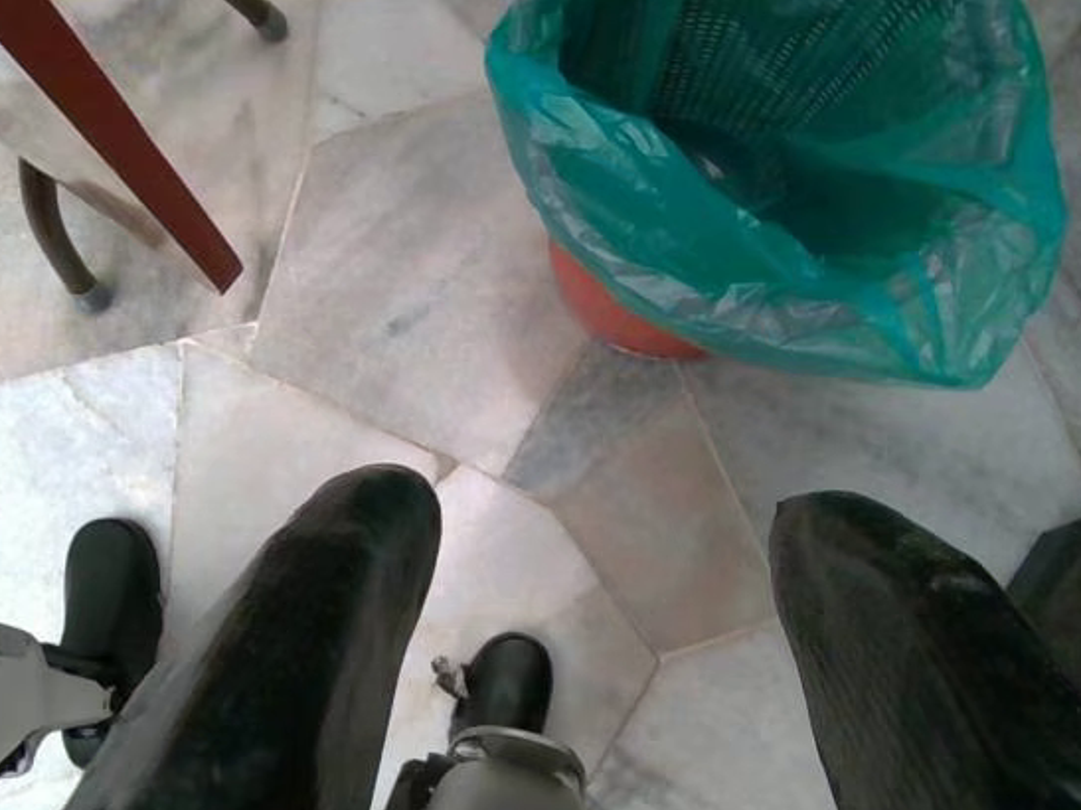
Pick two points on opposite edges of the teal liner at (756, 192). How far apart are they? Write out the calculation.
Actual size ≈ 26.2 cm
Edge pixels: (526, 192), (1062, 192)
Apparent size = 1062 − 526 = 536 px
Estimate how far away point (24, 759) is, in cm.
46.0
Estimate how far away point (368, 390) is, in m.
0.656
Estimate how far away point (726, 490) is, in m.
0.657
